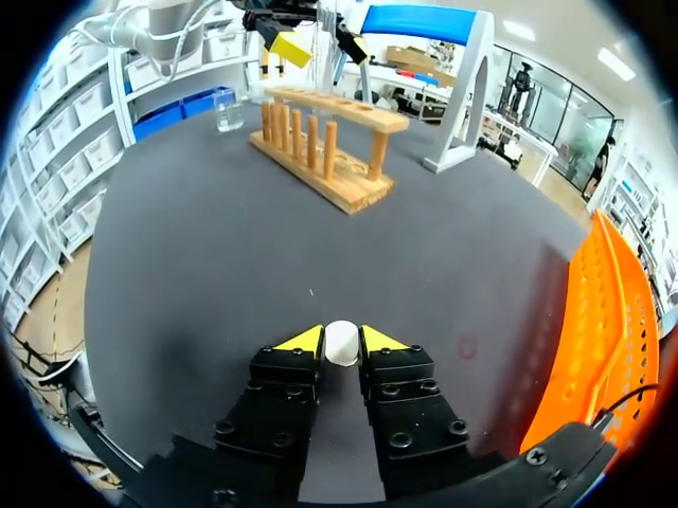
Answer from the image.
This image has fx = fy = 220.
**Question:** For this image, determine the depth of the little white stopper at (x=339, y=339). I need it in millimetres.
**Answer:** 103

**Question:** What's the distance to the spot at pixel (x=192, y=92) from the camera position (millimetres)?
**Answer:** 1373

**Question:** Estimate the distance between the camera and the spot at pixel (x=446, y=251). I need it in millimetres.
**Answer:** 189

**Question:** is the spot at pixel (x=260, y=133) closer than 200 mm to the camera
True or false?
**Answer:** false

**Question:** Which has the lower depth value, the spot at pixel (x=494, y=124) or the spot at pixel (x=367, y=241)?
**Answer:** spot at pixel (x=367, y=241)

